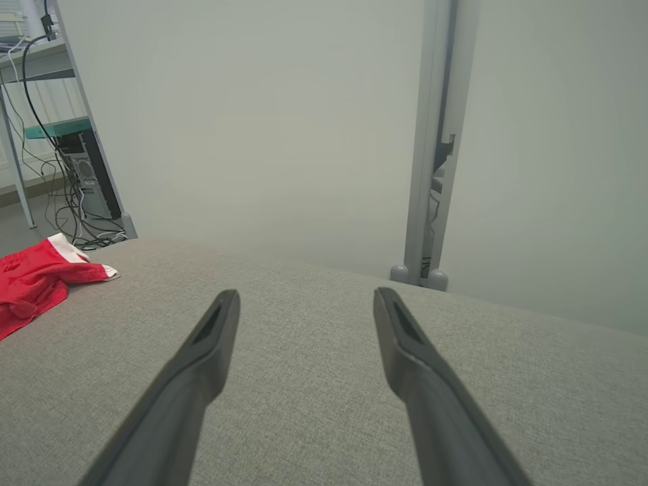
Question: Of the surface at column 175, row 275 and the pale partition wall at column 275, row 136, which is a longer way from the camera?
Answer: the pale partition wall at column 275, row 136

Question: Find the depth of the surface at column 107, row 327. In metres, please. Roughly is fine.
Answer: around 0.35 metres

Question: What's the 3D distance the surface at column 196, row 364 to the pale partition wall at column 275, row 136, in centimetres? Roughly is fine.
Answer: around 72 centimetres

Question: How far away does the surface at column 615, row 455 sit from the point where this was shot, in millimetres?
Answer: around 212 millimetres

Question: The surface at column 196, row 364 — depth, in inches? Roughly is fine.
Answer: around 3 inches

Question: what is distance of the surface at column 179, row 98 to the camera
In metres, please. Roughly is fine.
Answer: around 0.82 metres

